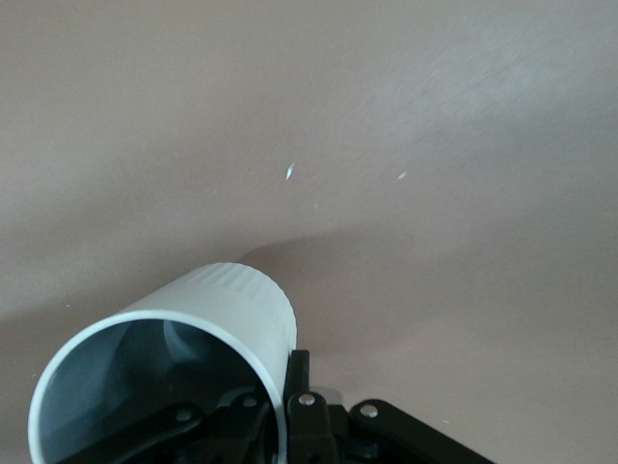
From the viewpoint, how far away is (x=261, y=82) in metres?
0.23

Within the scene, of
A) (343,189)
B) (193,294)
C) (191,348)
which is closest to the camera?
(193,294)

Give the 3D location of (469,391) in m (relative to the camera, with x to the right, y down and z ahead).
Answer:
(0.106, 0.105, 0.245)

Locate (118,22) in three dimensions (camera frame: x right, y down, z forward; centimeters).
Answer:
(-11.5, -12.6, 22.6)

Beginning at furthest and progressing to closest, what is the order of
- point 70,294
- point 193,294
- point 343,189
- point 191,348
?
1. point 70,294
2. point 343,189
3. point 191,348
4. point 193,294

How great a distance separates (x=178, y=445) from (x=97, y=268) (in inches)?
7.18

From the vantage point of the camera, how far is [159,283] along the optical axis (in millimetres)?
247

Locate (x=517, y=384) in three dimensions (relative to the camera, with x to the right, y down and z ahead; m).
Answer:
(0.137, 0.100, 0.242)

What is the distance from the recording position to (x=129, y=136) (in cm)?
23.6

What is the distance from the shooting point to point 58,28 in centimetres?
22.9

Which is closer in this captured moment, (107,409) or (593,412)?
(107,409)

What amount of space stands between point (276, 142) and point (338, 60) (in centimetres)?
6.0

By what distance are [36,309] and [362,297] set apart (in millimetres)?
221

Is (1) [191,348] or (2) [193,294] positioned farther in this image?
(1) [191,348]

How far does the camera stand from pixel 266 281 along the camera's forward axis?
0.19 meters

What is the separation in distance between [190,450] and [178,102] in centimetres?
19.5

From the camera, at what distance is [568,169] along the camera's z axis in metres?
0.22

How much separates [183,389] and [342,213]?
0.435 feet

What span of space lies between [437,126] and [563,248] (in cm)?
10.9

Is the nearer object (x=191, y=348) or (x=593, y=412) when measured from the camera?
(x=191, y=348)

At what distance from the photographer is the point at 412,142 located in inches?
8.87

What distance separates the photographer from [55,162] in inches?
9.48

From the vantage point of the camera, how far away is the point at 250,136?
0.756 feet
